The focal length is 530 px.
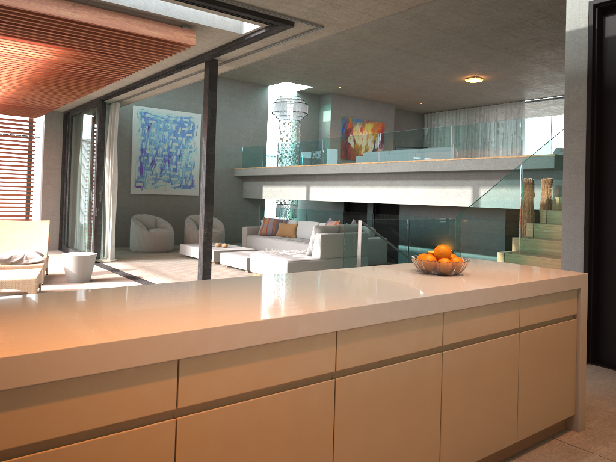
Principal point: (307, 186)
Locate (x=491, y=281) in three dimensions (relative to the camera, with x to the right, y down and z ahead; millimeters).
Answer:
(923, 478, 2678)

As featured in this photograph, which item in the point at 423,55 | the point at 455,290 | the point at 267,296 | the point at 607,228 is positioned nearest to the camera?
the point at 267,296

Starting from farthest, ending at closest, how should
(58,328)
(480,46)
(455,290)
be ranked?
(480,46)
(455,290)
(58,328)

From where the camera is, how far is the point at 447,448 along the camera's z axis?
91.5 inches

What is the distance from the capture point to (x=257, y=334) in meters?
1.70

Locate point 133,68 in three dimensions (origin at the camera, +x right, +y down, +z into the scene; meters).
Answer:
(-2.08, -1.40, 6.35)

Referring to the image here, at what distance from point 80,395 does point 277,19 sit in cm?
413

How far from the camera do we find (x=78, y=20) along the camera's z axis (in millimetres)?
4593

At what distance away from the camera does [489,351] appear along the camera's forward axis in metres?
2.52

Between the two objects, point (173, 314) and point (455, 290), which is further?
point (455, 290)

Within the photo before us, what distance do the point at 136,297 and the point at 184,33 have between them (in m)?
3.76

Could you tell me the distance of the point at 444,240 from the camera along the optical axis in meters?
8.99

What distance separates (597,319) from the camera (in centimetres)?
439

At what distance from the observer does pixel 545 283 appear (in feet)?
9.18

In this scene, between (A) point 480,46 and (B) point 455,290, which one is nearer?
(B) point 455,290

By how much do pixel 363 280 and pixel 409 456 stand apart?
788 mm

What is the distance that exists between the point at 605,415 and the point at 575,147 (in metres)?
2.13

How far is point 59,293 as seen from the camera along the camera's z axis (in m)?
2.04

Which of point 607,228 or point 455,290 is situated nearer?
point 455,290

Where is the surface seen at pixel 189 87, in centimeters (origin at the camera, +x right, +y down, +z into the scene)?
(-294, -246, 1324)

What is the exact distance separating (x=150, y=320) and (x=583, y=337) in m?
2.55

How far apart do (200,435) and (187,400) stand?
12cm

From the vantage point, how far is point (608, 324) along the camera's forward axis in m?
4.33
